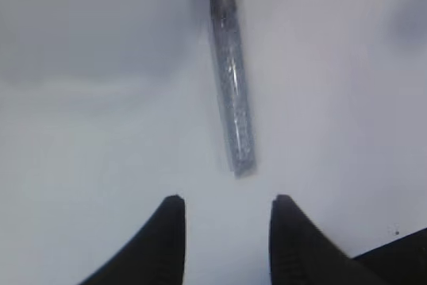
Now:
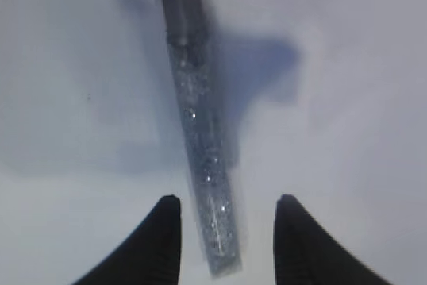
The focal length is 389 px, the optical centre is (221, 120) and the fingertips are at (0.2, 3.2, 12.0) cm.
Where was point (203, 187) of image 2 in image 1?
[229, 109]
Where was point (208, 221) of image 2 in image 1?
[232, 132]
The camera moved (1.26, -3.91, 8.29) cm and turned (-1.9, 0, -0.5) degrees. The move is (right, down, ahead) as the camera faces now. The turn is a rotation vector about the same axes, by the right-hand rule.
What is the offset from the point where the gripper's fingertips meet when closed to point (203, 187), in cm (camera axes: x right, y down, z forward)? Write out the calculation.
Match in image 1: (229, 109)
Lens distortion: small
Without the rotation = (229, 109) rotated by (1.9, 0, 0.5) degrees = (229, 96)
Parallax in y = 96 − 187 = -91 px
Pixels from centre = 96 − 120 = -24 px
Depth = (focal length × move down − pixels from centre × move ahead) / parallax = (389 × (-3.91) − (-24) × 8.29) / (-91) = (-1520.99 − (-198.96)) / (-91) = -1322.03 / (-91) = 14.5 cm
Right of the camera = (x − centre x) × depth / focal length = (203 − 221) × 14.5 / 389 = -0.7 cm
Down from the camera = (y − centre y) × depth / focal length = (187 − 120) × 14.5 / 389 = 2.5 cm
Offset = (right, down, depth) − fingertips = (-0.7, 2.5, 14.5) − (0.2, 3.2, 12.0) = (-0.9, -0.7, 2.5) cm
Would the fingertips close on that exact spot? no
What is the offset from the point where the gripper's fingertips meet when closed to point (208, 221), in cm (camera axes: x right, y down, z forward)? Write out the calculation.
Match in image 1: (232, 132)
Lens distortion: small
Without the rotation = (232, 132) rotated by (1.9, 0, 0.5) degrees = (232, 119)
Parallax in y = 119 − 221 = -102 px
Pixels from centre = 119 − 120 = -1 px
Depth = (focal length × move down − pixels from centre × move ahead) / parallax = (389 × (-3.91) − (-1) × 8.29) / (-102) = (-1520.99 − (-8.29)) / (-102) = -1512.7 / (-102) = 14.8 cm
Right of the camera = (x − centre x) × depth / focal length = (208 − 221) × 14.8 / 389 = -0.5 cm
Down from the camera = (y − centre y) × depth / focal length = (221 − 120) × 14.8 / 389 = 3.8 cm
Offset = (right, down, depth) − fingertips = (-0.5, 3.8, 14.8) − (0.2, 3.2, 12.0) = (-0.7, 0.6, 2.8) cm
Would the fingertips close on that exact spot? no
